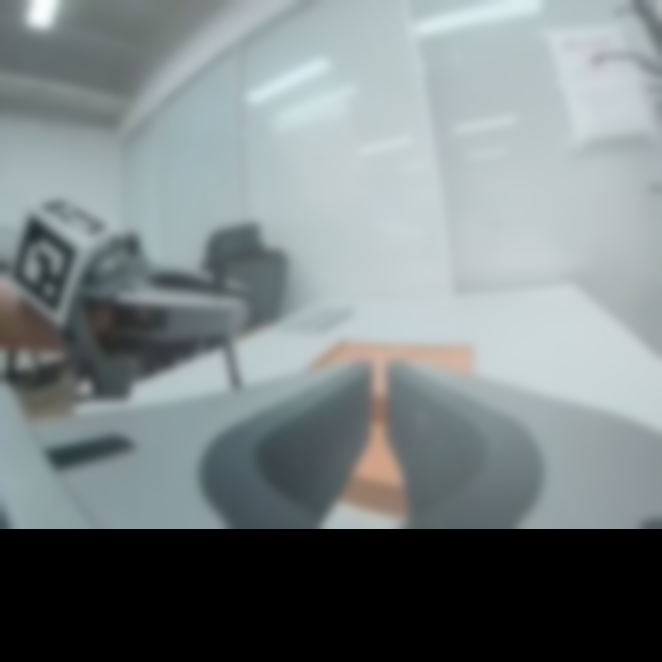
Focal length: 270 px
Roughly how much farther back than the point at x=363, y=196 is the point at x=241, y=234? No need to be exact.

0.21m

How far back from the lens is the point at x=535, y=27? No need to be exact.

0.62m

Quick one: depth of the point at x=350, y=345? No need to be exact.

0.51m

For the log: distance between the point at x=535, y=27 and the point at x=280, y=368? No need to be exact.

1.46m

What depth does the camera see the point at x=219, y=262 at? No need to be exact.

0.24m

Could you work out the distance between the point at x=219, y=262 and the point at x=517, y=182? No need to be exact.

1.00m

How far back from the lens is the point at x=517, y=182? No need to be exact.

0.80m

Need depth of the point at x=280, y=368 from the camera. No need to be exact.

0.63m

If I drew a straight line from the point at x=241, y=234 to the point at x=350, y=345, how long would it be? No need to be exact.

1.01m

